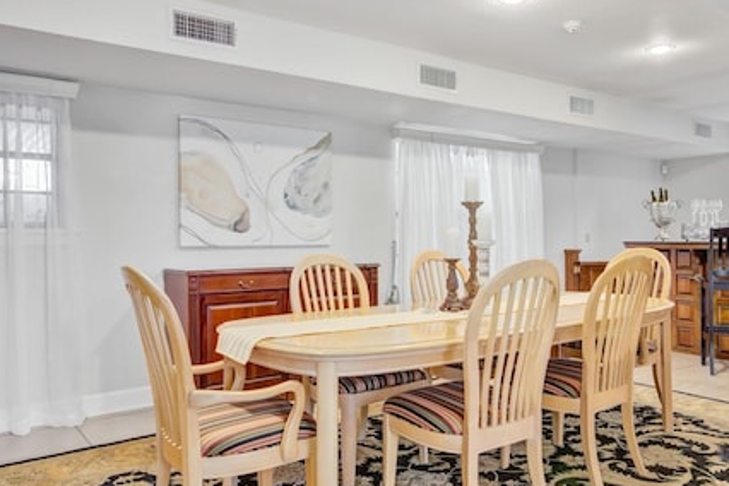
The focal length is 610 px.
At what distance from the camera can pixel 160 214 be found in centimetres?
417

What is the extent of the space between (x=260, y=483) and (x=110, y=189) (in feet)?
7.77

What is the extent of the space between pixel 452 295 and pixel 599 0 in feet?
5.95

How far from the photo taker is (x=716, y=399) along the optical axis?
12.4ft

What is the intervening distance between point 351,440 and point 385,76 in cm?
237

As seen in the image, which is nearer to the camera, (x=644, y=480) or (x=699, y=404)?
(x=644, y=480)

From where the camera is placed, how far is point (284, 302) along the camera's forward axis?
4.13 m

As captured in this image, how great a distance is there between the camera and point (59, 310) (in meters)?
3.75

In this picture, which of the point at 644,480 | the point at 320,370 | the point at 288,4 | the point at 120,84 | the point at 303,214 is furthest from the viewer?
the point at 303,214

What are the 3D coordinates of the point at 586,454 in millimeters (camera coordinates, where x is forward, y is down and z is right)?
(2435, 862, 906)

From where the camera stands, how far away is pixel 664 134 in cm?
592

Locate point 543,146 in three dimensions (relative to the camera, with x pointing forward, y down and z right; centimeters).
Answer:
(620, -101, 187)

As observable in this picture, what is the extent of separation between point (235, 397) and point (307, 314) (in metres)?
1.07

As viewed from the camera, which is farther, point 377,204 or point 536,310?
point 377,204

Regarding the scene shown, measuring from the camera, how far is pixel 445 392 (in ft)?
7.61

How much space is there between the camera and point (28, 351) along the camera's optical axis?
3.69 meters

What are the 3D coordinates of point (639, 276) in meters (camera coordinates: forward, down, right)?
(2.48, 0.14, 1.15)

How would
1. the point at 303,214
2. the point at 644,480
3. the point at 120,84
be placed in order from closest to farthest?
the point at 644,480
the point at 120,84
the point at 303,214

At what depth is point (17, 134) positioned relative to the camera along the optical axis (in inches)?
145

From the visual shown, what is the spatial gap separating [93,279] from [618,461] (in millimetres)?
3233

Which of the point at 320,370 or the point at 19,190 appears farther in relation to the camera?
the point at 19,190

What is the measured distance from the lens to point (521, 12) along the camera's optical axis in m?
3.38

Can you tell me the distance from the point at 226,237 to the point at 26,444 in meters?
1.71
